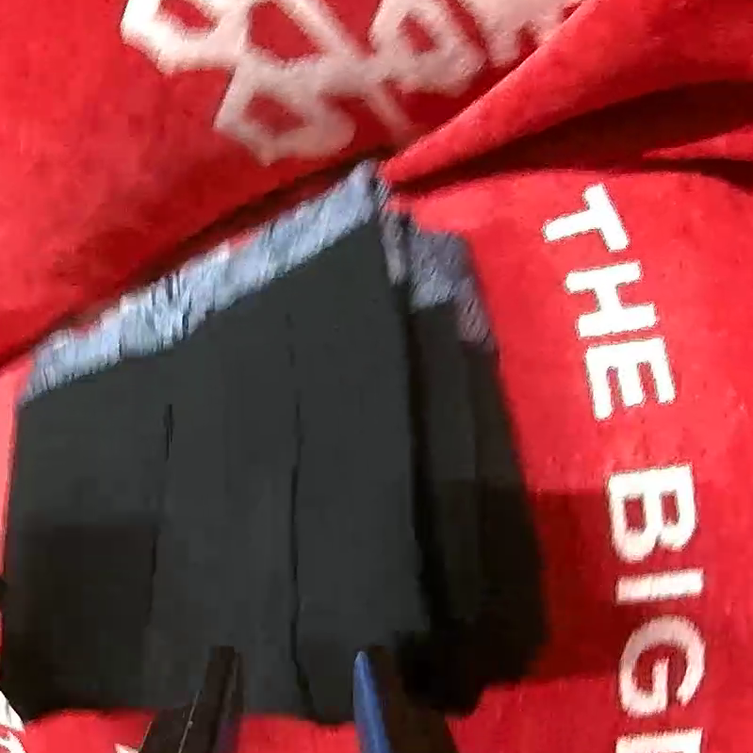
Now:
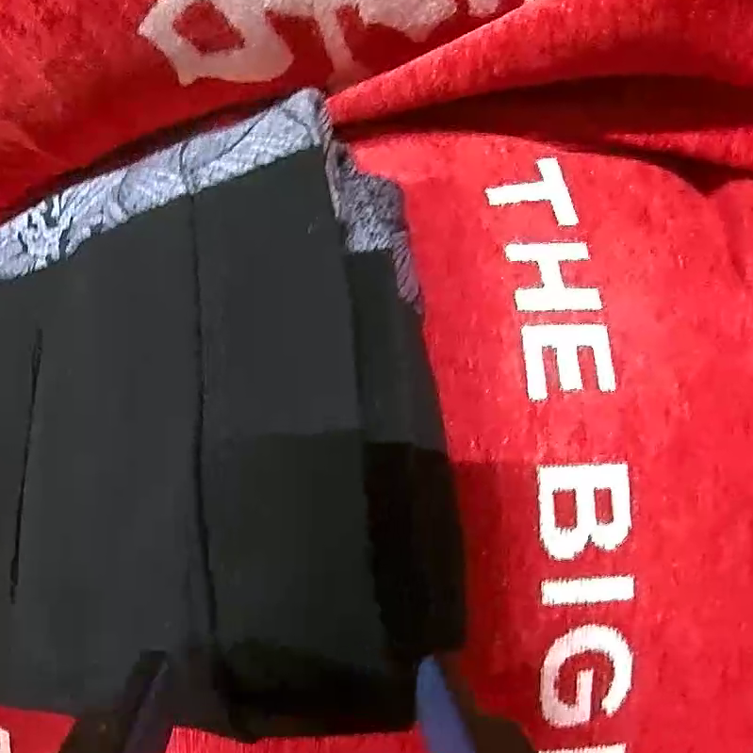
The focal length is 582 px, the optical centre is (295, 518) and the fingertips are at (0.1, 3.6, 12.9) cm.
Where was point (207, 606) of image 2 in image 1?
[292, 620]
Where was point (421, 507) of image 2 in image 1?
[478, 531]
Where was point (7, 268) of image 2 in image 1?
[138, 345]
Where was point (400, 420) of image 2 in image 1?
[461, 459]
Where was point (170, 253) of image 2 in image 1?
[268, 328]
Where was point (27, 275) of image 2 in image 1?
[156, 352]
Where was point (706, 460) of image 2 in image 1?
out of view
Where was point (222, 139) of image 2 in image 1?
[301, 219]
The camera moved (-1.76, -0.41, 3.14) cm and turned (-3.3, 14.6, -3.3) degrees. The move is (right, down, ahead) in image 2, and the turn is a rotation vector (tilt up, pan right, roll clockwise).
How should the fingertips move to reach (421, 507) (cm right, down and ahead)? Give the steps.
Match in image 1: (478, 531)
Lens distortion: too large to triangulate
Depth ≈ 15.6 cm
Right of the camera = (x − centre x) × depth / focal length = (421 − 295) × 15.6 / 582 = 3.4 cm
Down from the camera = (y − centre y) × depth / focal length = (507 − 518) × 15.6 / 582 = -0.3 cm
Offset = (right, down, depth) − fingertips = (3.4, -0.3, 15.6) − (0.1, 3.6, 12.9) = (3.3, -3.9, 2.7) cm
Would closing now pinch that exact spot? no
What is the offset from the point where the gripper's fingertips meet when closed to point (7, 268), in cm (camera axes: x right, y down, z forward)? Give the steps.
Match in image 1: (138, 345)
Lens distortion: too large to triangulate
Depth ≈ 19.8 cm
Right of the camera ≈ -11.6 cm
Down from the camera ≈ -10.1 cm
Offset = (right, down, depth) − fingertips = (-11.6, -10.1, 19.8) − (0.1, 3.6, 12.9) = (-11.7, -13.7, 6.9) cm
Would closing now pinch that exact spot? no
